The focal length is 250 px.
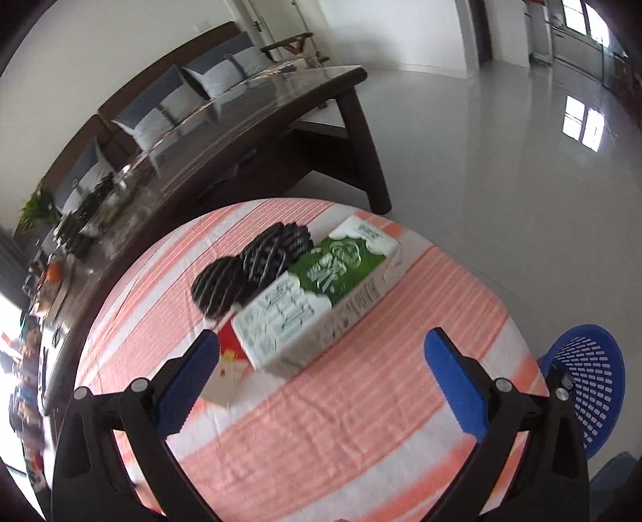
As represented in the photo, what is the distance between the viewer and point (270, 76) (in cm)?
71.7

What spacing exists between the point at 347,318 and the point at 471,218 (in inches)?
29.46

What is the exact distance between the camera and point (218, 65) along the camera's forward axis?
4.039 feet

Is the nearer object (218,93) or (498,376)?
(498,376)

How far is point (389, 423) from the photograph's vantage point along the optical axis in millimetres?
128

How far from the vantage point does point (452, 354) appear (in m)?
0.084

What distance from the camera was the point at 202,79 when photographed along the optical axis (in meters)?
1.252

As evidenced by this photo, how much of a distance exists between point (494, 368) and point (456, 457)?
0.063 m

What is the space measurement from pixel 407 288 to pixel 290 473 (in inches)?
6.32

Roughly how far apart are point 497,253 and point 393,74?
6.699ft

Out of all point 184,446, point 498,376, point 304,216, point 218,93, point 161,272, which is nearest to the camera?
point 498,376

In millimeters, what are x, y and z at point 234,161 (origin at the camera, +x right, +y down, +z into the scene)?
(-157, -190, 401)

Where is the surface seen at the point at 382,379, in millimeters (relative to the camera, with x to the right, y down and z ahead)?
(40, 74, 146)

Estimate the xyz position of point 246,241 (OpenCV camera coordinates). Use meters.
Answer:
(-0.083, -0.027, 0.265)

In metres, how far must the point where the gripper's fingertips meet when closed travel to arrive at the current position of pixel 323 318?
0.014

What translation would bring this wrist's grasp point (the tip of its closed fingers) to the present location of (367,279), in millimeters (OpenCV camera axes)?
(28, -28, 20)

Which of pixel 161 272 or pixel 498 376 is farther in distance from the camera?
pixel 161 272

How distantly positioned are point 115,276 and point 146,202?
166 mm

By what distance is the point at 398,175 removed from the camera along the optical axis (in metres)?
0.907

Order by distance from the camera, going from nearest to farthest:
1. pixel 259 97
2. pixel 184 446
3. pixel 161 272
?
pixel 184 446
pixel 161 272
pixel 259 97

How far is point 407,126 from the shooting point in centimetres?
110.7

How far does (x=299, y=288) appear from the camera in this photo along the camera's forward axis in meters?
0.158

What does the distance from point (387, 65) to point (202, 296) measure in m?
2.635

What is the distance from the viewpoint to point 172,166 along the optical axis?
46.5cm

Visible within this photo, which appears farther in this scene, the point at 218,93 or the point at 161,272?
the point at 218,93

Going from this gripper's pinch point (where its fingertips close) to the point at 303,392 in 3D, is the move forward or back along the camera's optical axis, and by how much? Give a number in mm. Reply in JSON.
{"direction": "forward", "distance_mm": 28}

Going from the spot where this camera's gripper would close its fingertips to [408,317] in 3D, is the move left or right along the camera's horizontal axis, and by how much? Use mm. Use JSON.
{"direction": "right", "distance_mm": 60}
